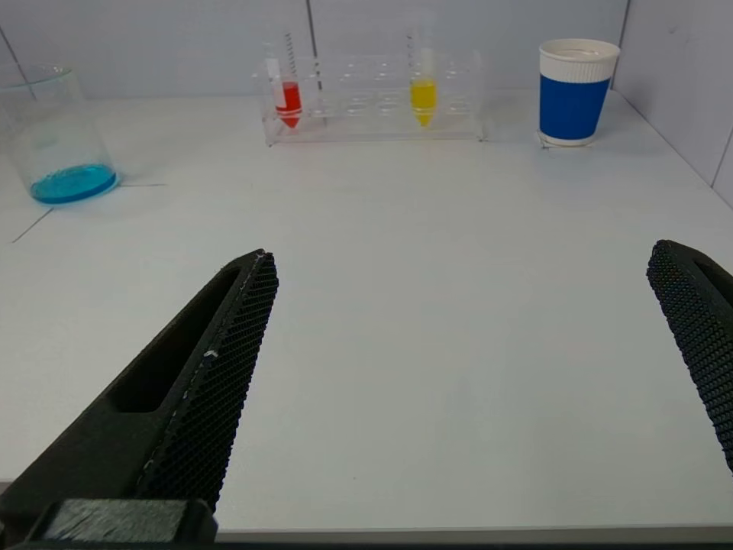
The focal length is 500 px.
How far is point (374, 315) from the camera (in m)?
0.325
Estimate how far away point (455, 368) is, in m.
0.286
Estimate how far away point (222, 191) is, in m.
0.464
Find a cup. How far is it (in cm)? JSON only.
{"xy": [578, 59], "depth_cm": 46.0}
